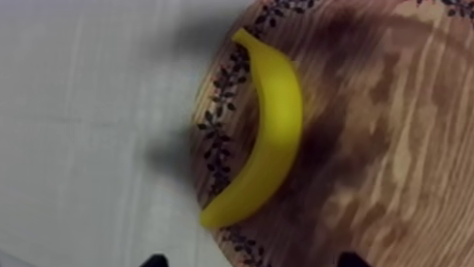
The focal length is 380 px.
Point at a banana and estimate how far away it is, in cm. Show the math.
Pixel: (246, 194)
Endpoints: (243, 219), (273, 49)
Size in pixels = √((273 − 243)² + (219 − 49)²) = 173 px
Actual size ≈ 12.7 cm
Depth = focal length × actual size ÷ size in pixels = 380 × 12.7 ÷ 173 = 27.9 cm
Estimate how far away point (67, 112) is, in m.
0.33
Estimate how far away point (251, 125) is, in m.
0.29
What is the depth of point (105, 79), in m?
0.32
